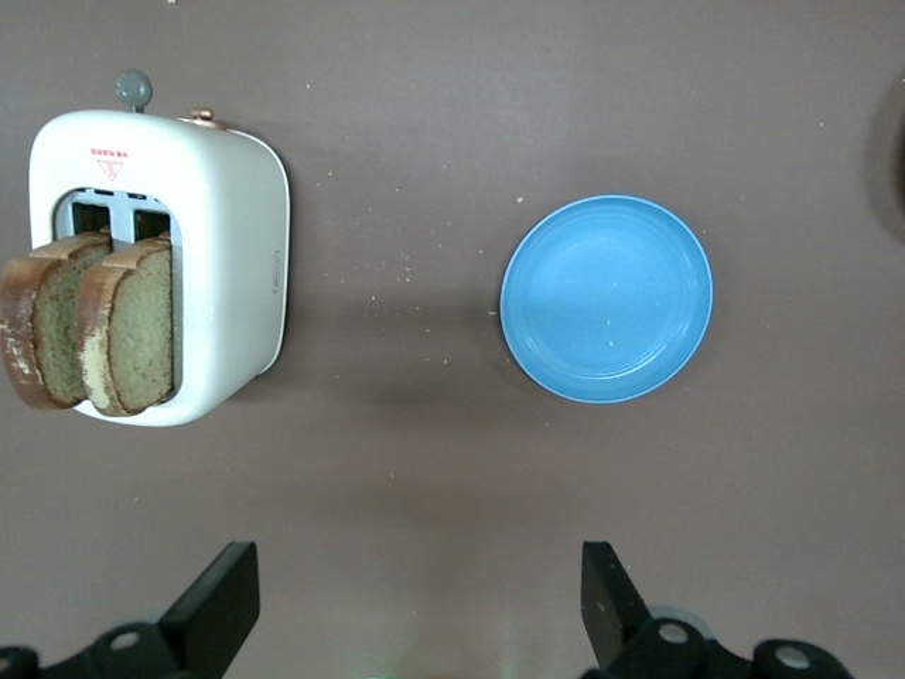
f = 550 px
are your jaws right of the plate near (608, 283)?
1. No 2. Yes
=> 1.
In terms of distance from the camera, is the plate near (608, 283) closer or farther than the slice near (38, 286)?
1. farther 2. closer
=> 1.
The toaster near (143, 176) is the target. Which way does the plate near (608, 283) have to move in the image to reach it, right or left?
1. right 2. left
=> 2.
